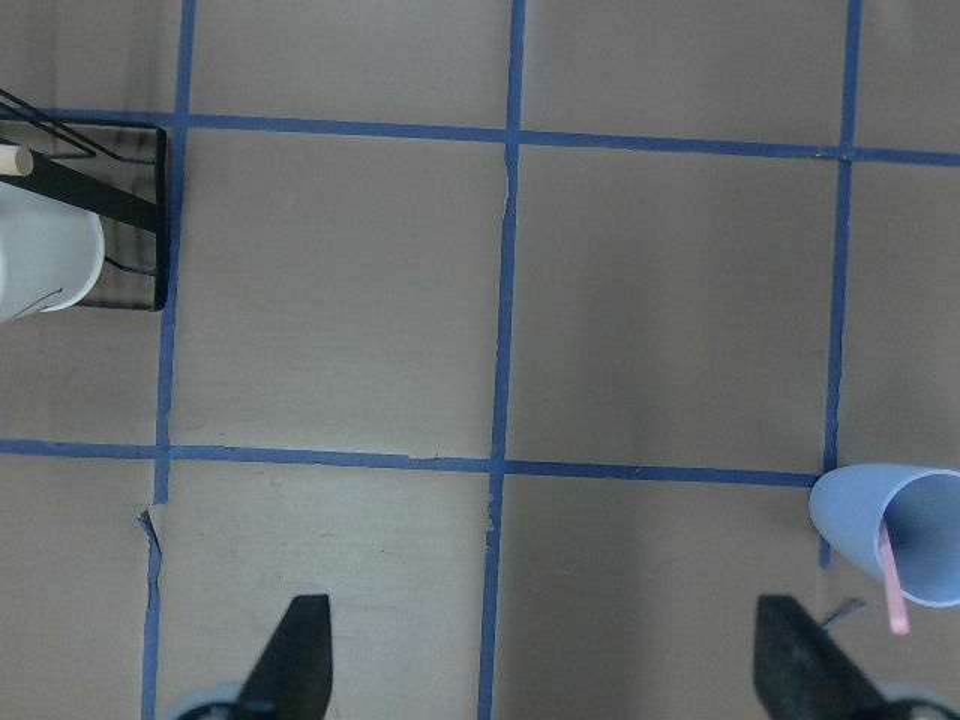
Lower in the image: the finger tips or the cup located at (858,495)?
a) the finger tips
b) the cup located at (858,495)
a)
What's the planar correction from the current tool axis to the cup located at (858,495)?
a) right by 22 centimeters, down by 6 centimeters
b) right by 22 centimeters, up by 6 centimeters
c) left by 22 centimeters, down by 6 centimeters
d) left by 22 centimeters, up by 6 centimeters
a)
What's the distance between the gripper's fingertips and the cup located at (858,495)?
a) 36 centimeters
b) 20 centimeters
a)
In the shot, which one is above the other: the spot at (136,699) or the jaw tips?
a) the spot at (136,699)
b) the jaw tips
b)
